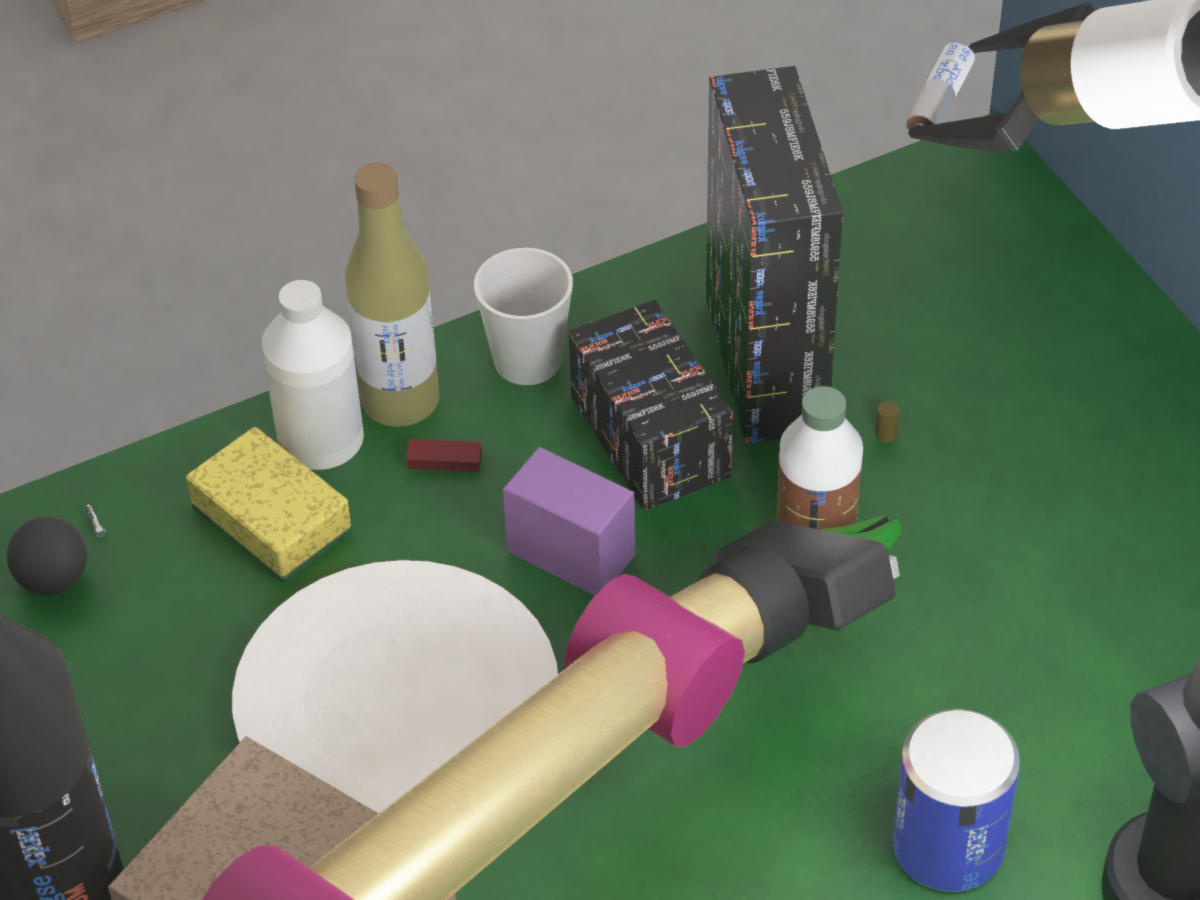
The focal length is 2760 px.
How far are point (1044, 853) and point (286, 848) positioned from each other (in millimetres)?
500

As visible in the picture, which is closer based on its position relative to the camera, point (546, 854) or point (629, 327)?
point (546, 854)

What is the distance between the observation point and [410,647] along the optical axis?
76.48 inches

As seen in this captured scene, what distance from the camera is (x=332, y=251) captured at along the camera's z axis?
10.193 feet

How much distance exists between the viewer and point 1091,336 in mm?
2129

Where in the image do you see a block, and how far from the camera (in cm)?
[444,455], 204.9 cm

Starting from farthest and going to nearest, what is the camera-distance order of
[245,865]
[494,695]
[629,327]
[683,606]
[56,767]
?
[629,327]
[494,695]
[683,606]
[56,767]
[245,865]

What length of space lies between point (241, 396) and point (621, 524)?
3.613 ft

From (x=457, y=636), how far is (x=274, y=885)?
1.759 ft

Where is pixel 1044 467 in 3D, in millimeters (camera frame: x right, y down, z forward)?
(330, 13, 2044)

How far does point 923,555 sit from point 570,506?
0.264 m

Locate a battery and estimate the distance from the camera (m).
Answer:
[941, 86], 1.746 m

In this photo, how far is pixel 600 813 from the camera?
6.083 feet

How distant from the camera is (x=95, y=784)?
68.00 inches

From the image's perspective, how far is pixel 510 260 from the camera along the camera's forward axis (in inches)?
82.12

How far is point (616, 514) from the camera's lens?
1930mm

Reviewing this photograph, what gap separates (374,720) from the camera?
1902 millimetres

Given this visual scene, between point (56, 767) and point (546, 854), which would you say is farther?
point (546, 854)

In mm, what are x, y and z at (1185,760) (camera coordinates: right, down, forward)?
(344, 183, 1622)
